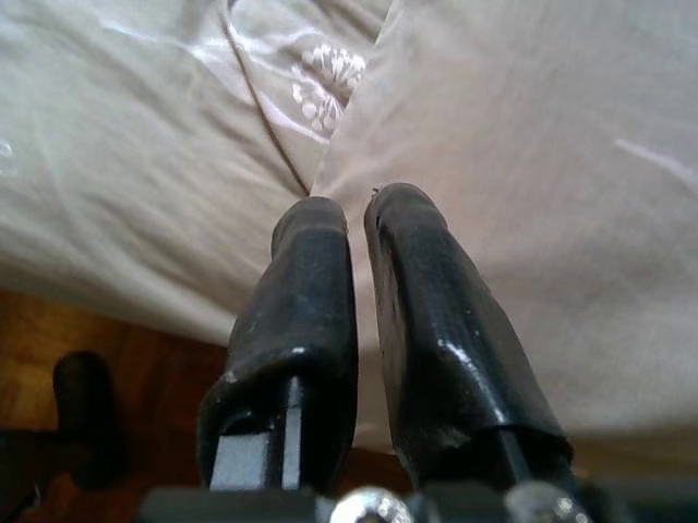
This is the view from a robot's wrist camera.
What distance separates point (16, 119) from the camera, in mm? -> 281 mm
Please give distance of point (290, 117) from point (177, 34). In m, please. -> 0.100 m
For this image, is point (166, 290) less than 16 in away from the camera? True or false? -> true
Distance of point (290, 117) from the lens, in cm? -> 27.3 cm
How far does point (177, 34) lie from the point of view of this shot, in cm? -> 29.1 cm
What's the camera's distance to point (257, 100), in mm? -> 278 mm
